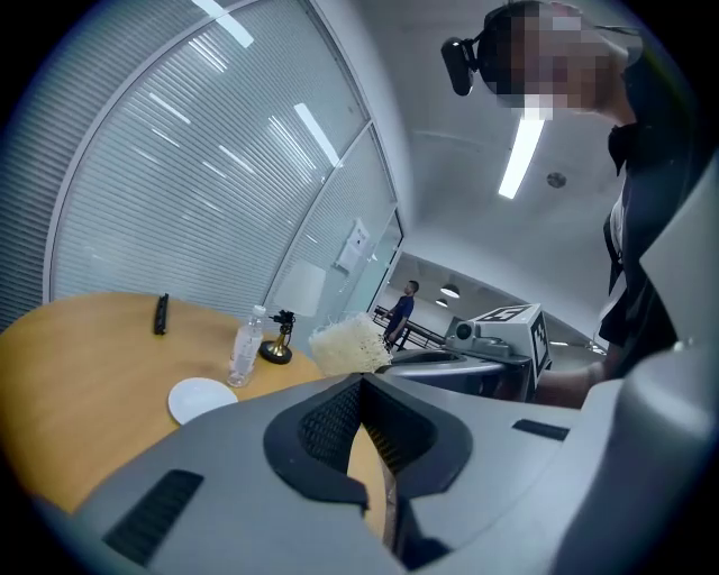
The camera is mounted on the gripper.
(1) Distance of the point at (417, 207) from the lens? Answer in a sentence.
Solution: As far as I can tell, the point at (417, 207) is 2.56 m from the camera.
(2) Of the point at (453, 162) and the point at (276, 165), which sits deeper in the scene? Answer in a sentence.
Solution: Between the point at (453, 162) and the point at (276, 165), the object deeper in the scene is the point at (453, 162).
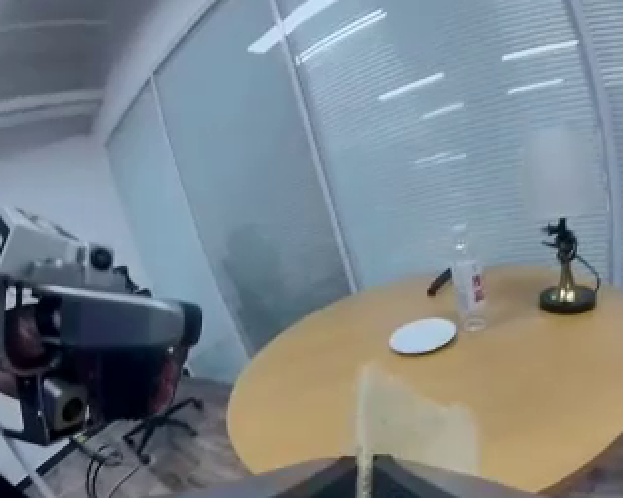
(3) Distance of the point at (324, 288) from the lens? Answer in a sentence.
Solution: As far as I can tell, the point at (324, 288) is 1.56 m from the camera.
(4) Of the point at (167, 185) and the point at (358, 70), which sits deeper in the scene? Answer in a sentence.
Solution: Between the point at (167, 185) and the point at (358, 70), the object deeper in the scene is the point at (167, 185).
